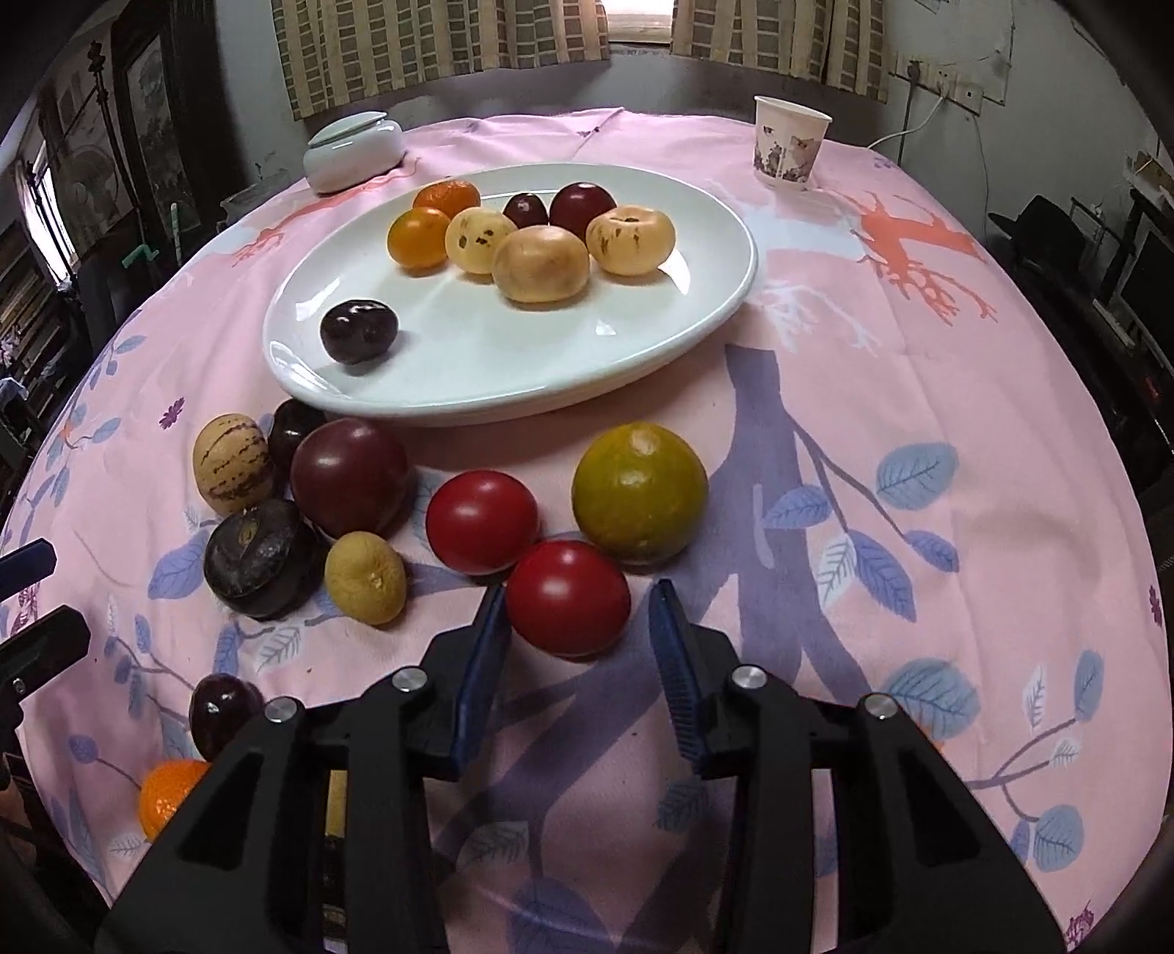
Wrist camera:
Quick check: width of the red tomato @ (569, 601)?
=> 3.2 cm
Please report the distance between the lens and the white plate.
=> 18.5 cm
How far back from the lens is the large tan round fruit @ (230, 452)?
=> 12.9 cm
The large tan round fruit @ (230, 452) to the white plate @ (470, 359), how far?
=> 10.8 cm
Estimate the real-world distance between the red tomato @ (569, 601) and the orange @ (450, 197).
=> 25.8 cm
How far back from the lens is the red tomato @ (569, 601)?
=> 10.6 cm
